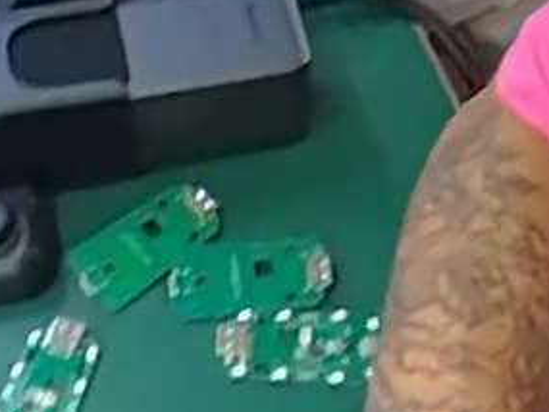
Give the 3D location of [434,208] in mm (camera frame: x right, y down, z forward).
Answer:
(52, 1, 402)

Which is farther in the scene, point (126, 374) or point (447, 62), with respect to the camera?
point (447, 62)

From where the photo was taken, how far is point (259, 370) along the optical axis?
0.471 meters

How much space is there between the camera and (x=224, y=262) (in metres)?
0.499

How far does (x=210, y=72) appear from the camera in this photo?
19.90 inches

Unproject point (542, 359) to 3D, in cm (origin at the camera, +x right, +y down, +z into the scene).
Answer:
(8.2, 4.7, 37.5)

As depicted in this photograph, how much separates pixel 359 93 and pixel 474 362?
22.6cm

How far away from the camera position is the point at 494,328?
370 millimetres

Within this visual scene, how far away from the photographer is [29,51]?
0.507 meters

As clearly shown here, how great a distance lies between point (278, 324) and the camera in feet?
1.581

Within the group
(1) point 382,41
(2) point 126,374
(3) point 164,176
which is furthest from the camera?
(1) point 382,41

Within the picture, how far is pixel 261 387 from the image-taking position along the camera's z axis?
0.471m

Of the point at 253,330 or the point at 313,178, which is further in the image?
the point at 313,178

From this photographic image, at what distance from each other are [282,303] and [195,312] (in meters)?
0.035

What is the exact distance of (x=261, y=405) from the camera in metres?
0.471

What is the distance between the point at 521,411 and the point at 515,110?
10.5cm

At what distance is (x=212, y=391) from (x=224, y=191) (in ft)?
0.337

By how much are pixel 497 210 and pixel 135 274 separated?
17.2 cm

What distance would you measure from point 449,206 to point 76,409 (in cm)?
16.6

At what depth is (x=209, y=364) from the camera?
476mm

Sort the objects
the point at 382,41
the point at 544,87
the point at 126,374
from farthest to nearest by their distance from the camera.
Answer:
the point at 382,41 → the point at 126,374 → the point at 544,87

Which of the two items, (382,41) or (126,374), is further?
(382,41)

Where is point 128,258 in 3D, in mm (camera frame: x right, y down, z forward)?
(-60, 22, 503)
